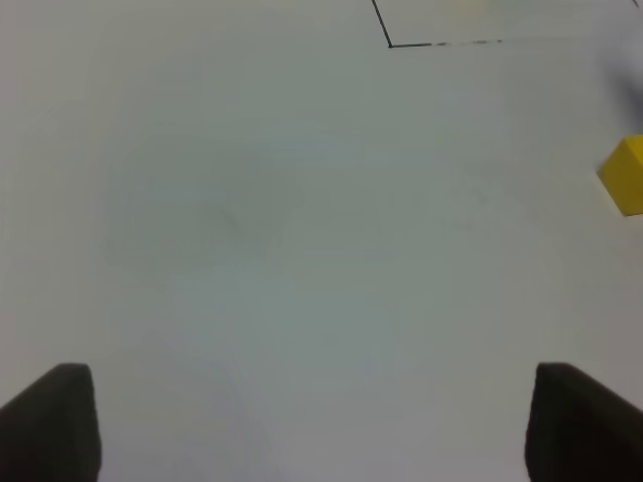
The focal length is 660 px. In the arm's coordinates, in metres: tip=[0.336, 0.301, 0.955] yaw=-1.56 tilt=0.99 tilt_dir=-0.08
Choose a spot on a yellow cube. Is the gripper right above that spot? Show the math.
Yellow cube: at (627, 176)
Where the gripper would land: below the picture
Offset right in the picture ≈ 0.237 m
Offset up in the picture ≈ 0.217 m
Picture right, in the arm's axes = (cos(yaw), sin(yaw)) = (cos(-1.56), sin(-1.56)) = (0.011, -1.000)
Picture up, in the arm's axes = (-sin(yaw), cos(yaw)) = (1.000, 0.011)
Move = offset right * picture right + offset up * picture up = 0.237 * (0.011, -1.000) + 0.217 * (1.000, 0.011) = (0.220, -0.235) m
Goal = tip + move = (0.336, 0.301) + (0.220, -0.235) = (0.556, 0.066) m
Distance to move = sqrt(0.220^2 + (-0.235)^2) = 0.322 m
Lined up (within 0.02 m)? 0.322 >= 0.02, so no
